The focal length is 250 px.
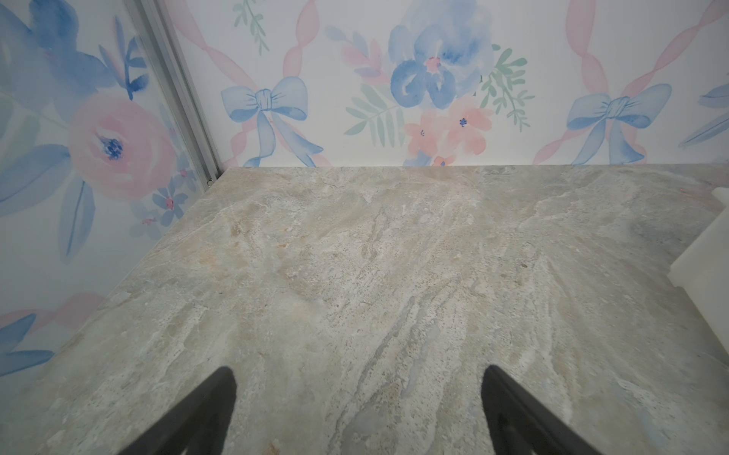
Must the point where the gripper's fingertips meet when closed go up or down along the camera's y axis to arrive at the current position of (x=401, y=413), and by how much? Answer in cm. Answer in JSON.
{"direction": "down", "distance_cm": 6.0}

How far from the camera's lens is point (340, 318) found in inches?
8.48

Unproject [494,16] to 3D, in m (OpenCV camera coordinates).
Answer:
(0.177, -0.265, 0.339)

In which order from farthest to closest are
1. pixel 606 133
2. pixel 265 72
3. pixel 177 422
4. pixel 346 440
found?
pixel 606 133, pixel 265 72, pixel 346 440, pixel 177 422

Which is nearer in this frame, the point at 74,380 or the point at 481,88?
the point at 74,380

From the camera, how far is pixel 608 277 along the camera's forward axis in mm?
237

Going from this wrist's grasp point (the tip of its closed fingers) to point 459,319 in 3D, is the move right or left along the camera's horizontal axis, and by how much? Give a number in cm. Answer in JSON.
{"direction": "right", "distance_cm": 8.1}

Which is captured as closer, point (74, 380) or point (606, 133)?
point (74, 380)

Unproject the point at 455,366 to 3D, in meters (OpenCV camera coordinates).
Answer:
(0.069, 0.093, 0.184)

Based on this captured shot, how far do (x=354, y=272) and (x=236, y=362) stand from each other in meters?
0.119

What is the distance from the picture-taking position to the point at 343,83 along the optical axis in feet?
1.273

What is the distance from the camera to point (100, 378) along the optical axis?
0.185m

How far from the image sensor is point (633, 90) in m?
0.378

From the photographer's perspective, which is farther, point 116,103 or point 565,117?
point 565,117

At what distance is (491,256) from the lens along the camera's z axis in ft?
0.860

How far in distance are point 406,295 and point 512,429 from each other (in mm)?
152

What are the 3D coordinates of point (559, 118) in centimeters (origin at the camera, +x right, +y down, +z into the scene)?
(31.5, -16.4, 40.5)

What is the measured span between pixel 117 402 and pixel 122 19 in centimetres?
39.4

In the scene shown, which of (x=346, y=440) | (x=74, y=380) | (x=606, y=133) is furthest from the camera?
(x=606, y=133)

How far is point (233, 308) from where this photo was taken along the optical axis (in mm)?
227

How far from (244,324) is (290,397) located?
0.073 m

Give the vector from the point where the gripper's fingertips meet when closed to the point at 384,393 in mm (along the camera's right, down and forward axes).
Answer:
(16, 54, 77)

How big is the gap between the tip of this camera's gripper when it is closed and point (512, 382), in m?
0.051

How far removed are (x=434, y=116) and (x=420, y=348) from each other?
340 millimetres

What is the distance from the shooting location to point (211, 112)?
0.414 metres

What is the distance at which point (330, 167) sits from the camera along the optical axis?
0.428m

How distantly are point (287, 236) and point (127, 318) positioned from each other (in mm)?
154
